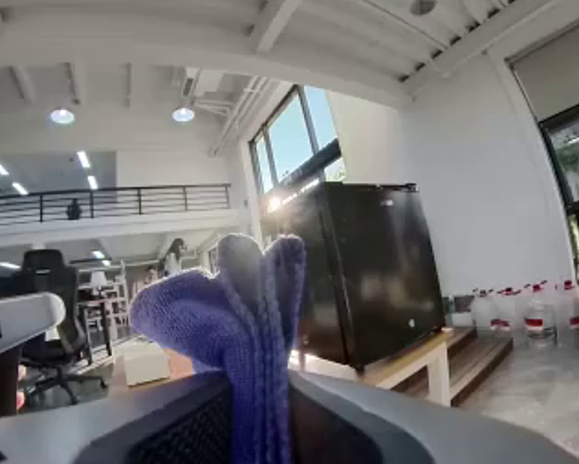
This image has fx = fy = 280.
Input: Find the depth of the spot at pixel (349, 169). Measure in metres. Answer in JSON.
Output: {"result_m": 4.071}
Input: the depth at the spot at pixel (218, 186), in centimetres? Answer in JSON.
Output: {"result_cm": 774.5}
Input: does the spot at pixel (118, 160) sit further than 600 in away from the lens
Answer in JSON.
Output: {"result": false}
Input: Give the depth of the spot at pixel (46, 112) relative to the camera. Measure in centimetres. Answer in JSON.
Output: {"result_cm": 517.3}
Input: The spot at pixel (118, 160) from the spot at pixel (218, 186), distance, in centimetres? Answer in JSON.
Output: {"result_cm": 287.4}
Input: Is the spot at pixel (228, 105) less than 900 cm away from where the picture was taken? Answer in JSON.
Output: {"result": true}
